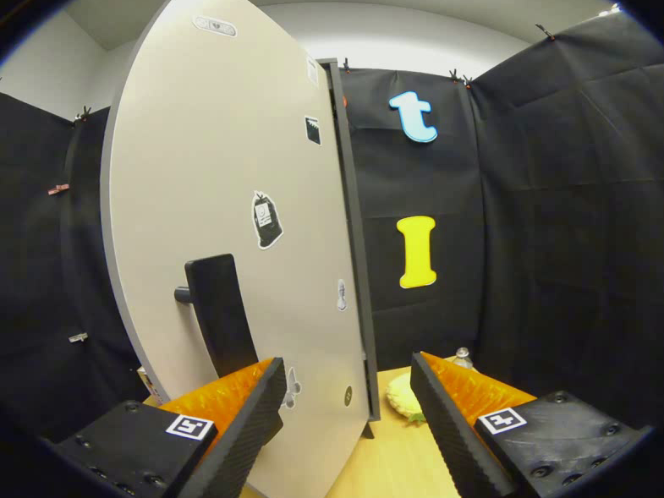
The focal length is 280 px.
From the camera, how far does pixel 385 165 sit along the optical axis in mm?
965

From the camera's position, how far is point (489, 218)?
3.307 feet

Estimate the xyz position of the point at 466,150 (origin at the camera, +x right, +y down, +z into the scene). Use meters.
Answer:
(0.554, -0.470, 0.986)

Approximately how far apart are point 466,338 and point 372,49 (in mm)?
1593

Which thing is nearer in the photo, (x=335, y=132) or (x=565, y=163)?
(x=335, y=132)

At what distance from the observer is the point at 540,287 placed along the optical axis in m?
0.810

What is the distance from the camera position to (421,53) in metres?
0.941

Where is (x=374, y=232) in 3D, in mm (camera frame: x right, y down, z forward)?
(154, -67, 1000)

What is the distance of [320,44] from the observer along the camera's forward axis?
2.939ft

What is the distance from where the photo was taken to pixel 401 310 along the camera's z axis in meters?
1.065

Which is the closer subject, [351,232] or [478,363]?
[351,232]

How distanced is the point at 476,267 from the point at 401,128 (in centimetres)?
72.6

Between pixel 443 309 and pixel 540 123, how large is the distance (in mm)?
927

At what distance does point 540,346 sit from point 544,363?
8.9cm

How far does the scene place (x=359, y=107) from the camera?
3.020 ft

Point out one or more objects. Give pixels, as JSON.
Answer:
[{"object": "black handle", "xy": [220, 312]}, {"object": "light wooden floor", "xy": [389, 468]}]

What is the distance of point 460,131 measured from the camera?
972 mm

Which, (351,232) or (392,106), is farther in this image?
(392,106)
